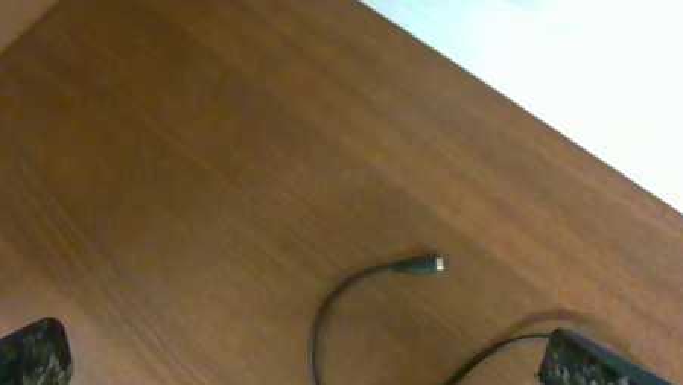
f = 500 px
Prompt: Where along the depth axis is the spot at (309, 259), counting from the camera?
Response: 18.3 in.

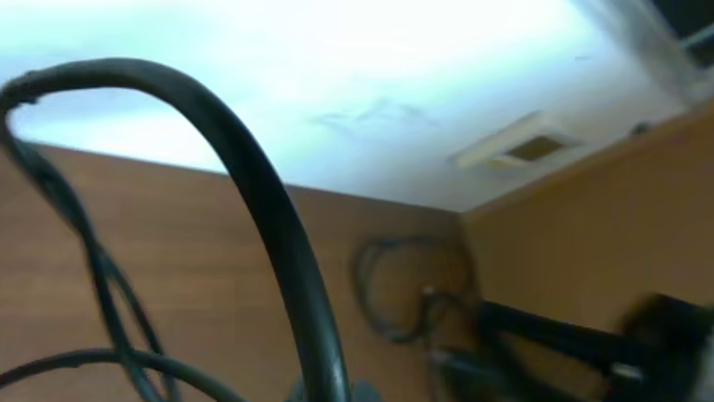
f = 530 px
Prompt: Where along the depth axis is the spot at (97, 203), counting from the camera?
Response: 18.2 in.

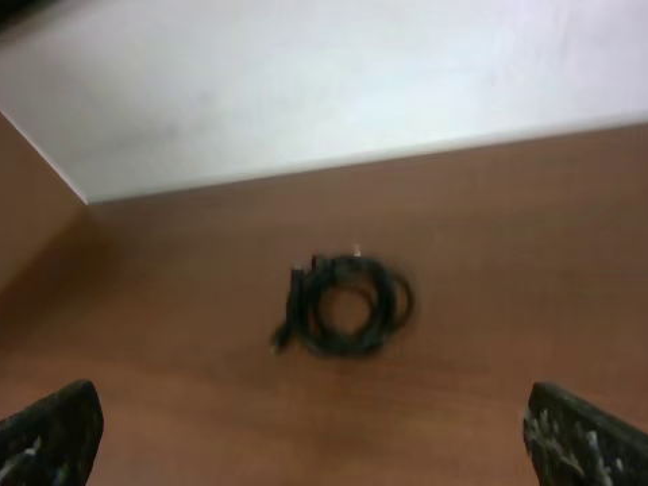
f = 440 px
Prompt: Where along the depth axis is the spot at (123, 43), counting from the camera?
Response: 28.3 in.

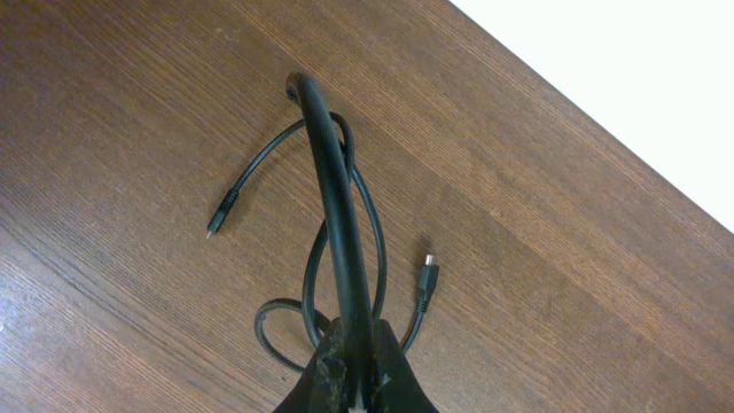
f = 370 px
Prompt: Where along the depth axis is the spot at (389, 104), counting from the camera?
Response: 13.8 in.

